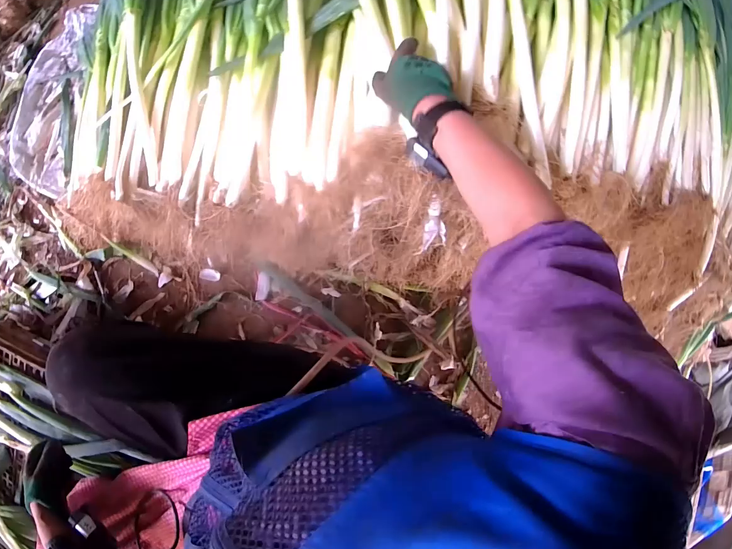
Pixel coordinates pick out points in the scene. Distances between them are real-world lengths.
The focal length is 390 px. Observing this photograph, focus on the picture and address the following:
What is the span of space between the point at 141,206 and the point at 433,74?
0.606 meters

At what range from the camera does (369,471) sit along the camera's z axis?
0.242 metres

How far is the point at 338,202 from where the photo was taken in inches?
24.75

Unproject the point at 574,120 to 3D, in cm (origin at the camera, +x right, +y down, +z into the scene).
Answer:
(36.2, -24.7, 54.3)

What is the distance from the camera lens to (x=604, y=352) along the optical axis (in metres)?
0.180

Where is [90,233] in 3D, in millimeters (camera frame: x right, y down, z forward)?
(-668, -95, 764)

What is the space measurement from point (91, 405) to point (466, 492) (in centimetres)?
41.7

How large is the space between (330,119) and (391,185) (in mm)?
178

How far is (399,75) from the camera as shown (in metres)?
0.458

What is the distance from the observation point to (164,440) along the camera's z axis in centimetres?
38.7

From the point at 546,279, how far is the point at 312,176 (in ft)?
1.577

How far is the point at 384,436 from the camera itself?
0.274 metres

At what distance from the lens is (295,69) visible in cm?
60.8

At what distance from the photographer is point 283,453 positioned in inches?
10.94

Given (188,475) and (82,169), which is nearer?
(188,475)

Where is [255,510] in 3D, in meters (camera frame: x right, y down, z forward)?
(-0.074, 0.177, 0.239)

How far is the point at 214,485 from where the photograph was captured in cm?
33.7

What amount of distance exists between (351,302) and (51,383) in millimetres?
690

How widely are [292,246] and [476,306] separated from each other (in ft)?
1.925
